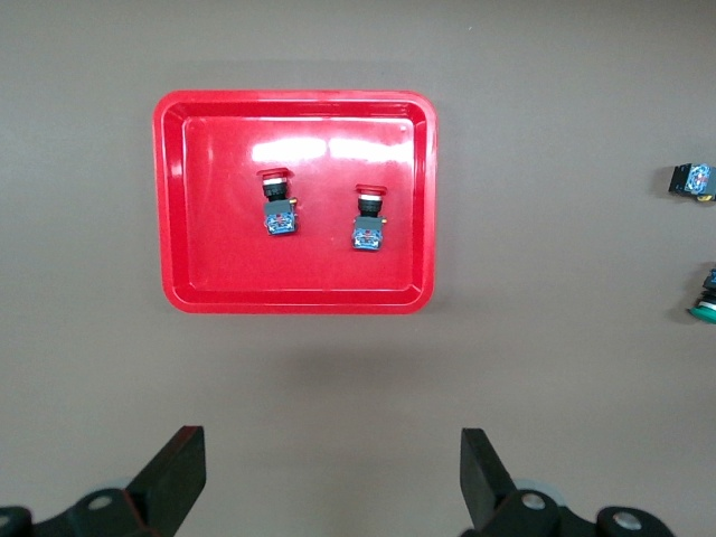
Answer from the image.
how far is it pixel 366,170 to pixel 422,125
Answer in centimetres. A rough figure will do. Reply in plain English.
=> Around 8 cm.
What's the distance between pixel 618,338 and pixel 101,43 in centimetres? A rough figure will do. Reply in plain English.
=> roughly 75 cm
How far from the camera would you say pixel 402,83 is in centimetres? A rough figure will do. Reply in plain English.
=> It's 52 cm away.
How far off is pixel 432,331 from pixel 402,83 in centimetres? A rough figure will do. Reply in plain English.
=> Somewhere around 31 cm.
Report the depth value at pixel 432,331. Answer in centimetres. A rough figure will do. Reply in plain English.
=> Depth: 57 cm.
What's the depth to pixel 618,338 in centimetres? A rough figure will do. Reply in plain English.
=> Close to 57 cm.
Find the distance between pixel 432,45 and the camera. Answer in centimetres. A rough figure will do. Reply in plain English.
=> Estimated at 51 cm.
